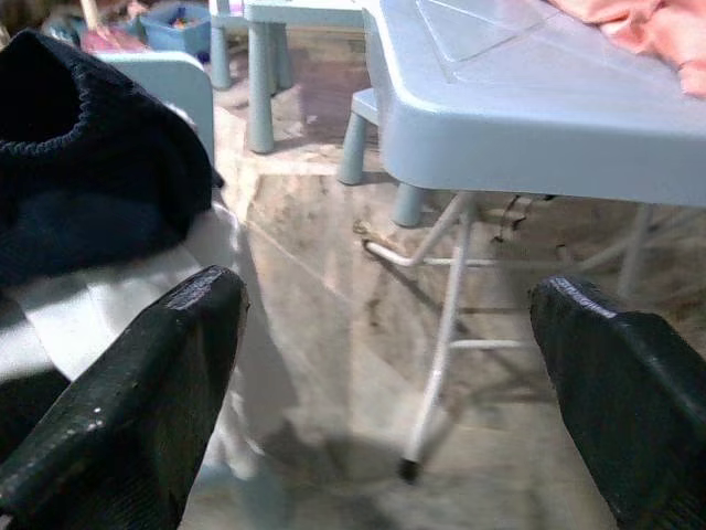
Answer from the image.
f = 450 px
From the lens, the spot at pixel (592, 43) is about 27 cm away.
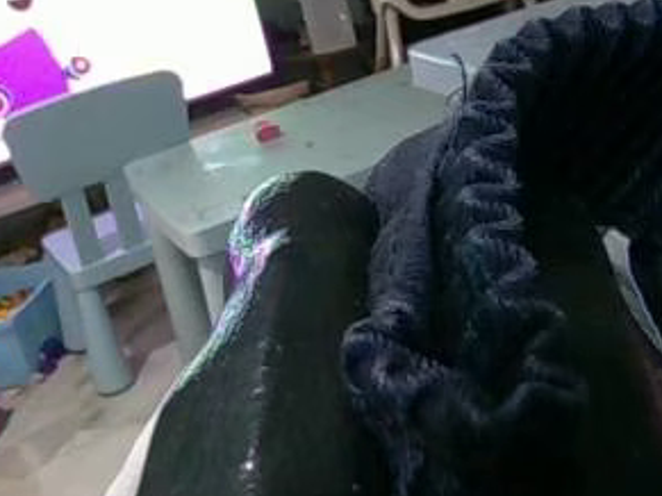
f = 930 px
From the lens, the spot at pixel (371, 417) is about 6 cm away.
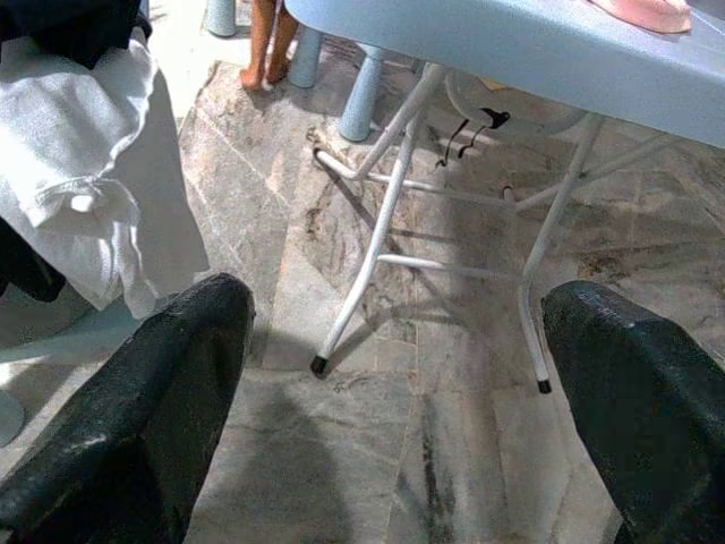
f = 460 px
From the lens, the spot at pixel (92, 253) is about 30 cm away.
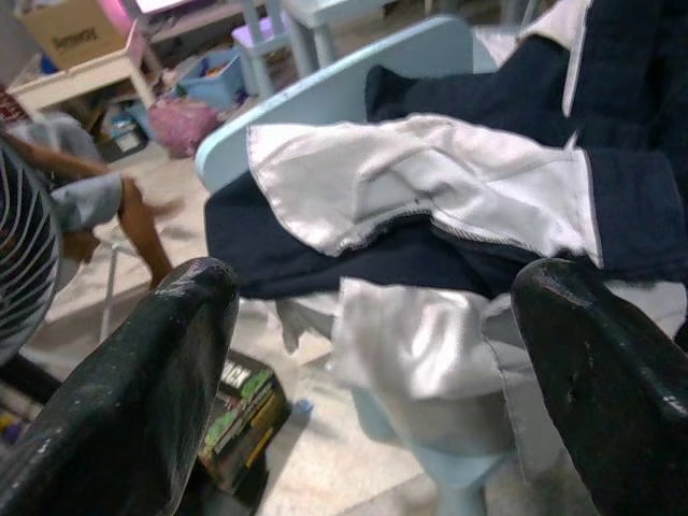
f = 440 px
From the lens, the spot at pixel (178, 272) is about 9 cm away.
